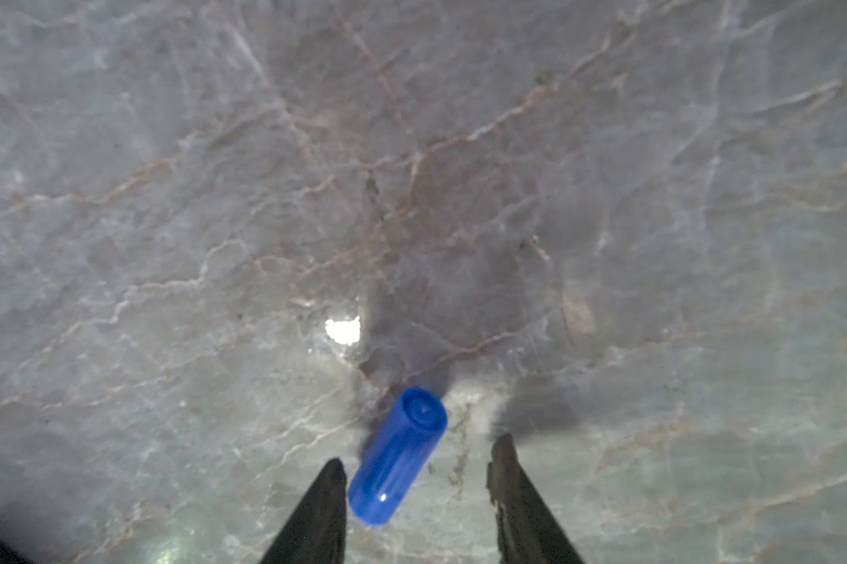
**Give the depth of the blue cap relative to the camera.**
3.6 inches

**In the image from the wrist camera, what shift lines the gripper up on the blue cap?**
left: 0.1 inches, up: 0.5 inches

